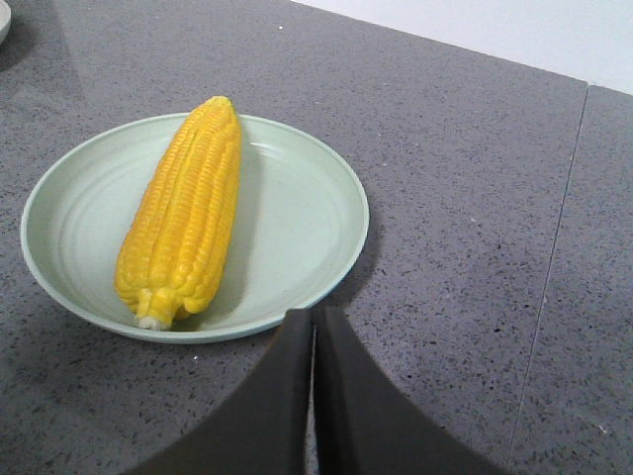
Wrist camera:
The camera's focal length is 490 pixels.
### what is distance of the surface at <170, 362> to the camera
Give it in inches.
9.0in

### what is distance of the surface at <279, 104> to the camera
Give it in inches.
16.0in

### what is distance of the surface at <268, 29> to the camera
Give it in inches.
20.4in

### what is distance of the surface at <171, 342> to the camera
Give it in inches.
8.6in

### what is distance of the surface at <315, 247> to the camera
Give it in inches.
11.0in

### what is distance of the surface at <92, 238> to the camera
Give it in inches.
10.7in

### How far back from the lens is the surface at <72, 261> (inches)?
10.0in

